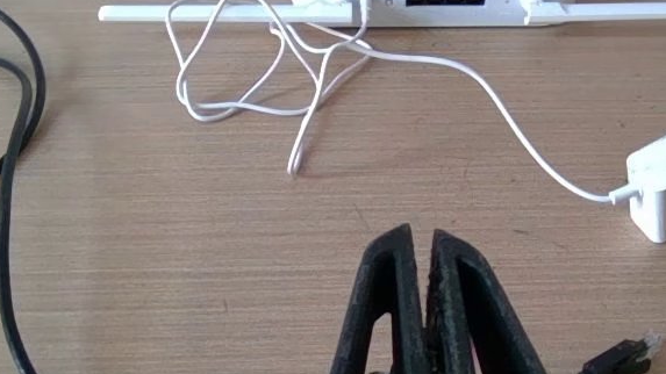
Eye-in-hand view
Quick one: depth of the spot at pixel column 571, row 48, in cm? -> About 51.6 cm.
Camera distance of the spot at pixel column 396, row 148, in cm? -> About 44.3 cm.
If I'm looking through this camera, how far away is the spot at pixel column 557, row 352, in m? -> I'd say 0.333 m.
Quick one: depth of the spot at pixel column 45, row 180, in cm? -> 42.6 cm.
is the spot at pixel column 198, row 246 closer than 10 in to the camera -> no
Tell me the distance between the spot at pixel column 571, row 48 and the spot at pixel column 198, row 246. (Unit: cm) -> 29.0 cm
